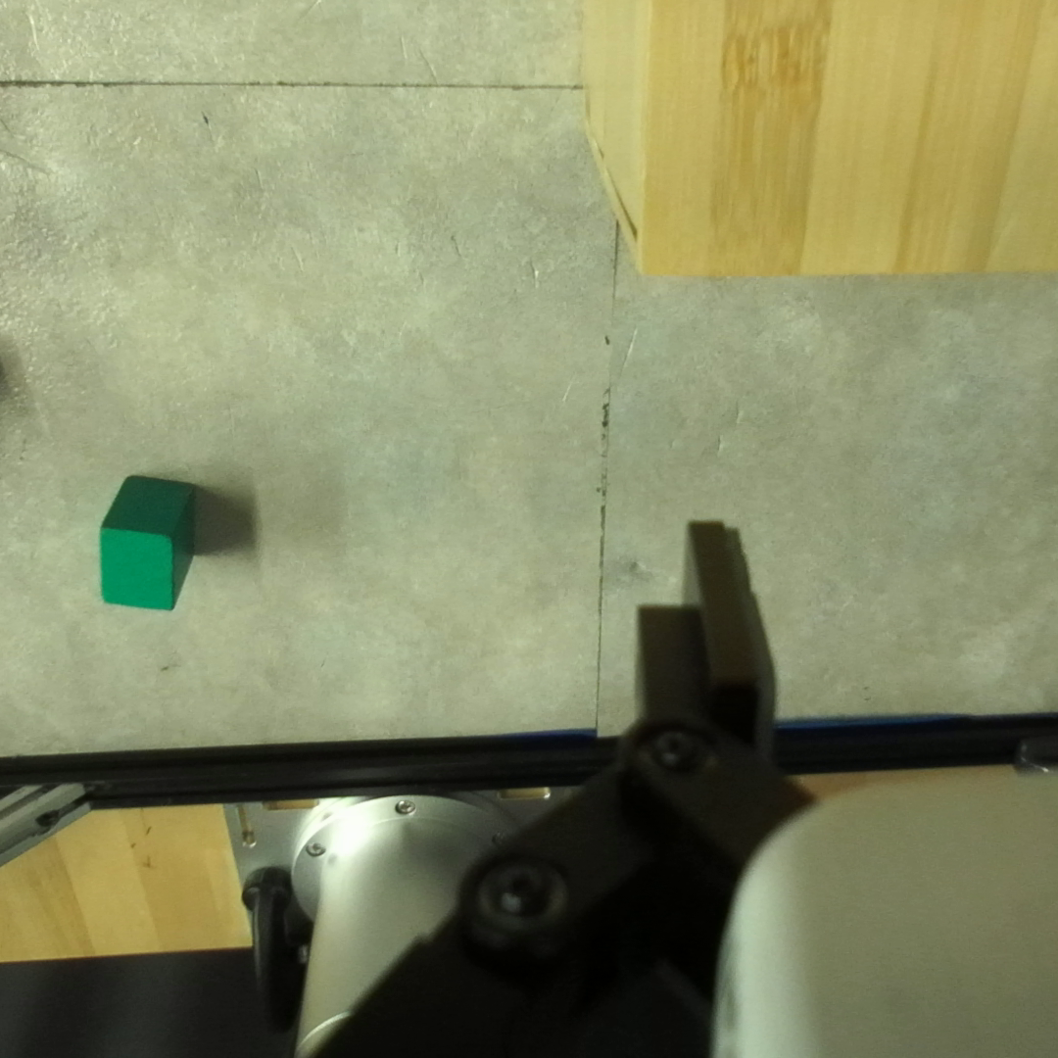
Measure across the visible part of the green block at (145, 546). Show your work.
Physical span ≈ 5.3 cm
Opposite edges: (138, 607), (154, 479)
Span in pixels = √((154 − 138)² + (607 − 479)²) = 129 px
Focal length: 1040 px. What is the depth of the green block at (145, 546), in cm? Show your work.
Distance from the camera = focal length × physical span ÷ span in pixels = 1040 × 5.3 ÷ 129 = 42.7 cm
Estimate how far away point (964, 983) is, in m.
0.066
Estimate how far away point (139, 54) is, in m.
0.349
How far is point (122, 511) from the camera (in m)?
0.412
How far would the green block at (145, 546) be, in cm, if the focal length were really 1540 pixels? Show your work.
Distance from the camera = focal length × physical span ÷ span in pixels = 1540 × 5.3 ÷ 129 = 63.3 cm
